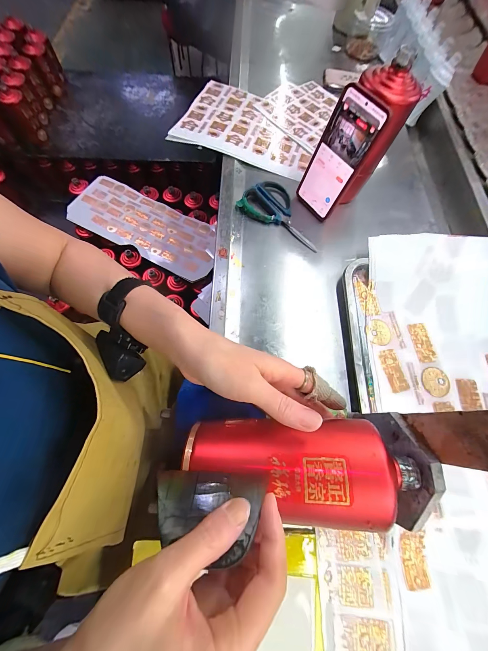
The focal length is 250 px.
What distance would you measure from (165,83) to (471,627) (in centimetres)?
176.1

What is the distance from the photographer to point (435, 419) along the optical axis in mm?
215

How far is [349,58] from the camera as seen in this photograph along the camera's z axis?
0.753 m

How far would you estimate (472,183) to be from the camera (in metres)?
0.497

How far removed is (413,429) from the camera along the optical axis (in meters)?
0.234

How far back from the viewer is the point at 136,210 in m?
0.942

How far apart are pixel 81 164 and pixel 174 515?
132.6cm

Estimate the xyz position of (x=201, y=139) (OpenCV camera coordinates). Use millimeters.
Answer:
(-85, -365, 496)

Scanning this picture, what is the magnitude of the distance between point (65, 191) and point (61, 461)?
4.177ft

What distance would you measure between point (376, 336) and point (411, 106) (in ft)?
1.060

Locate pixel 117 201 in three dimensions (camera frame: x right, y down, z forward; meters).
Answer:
(-0.473, -0.466, 0.944)

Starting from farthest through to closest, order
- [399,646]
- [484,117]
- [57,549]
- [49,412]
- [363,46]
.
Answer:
[363,46] → [484,117] → [399,646] → [49,412] → [57,549]

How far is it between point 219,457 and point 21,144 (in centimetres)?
139.1

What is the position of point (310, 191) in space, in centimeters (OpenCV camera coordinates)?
(12.0, -24.0, 45.3)

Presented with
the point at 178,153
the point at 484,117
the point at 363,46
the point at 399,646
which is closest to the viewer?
the point at 399,646

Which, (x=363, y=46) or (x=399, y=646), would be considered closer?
(x=399, y=646)

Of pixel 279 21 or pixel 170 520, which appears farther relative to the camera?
pixel 279 21

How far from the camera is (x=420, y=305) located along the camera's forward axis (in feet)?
1.313

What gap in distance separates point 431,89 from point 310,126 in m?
0.283

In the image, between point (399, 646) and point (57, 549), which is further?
point (399, 646)

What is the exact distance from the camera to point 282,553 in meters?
0.158

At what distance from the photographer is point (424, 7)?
25.45 inches

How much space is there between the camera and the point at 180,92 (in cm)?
115.2
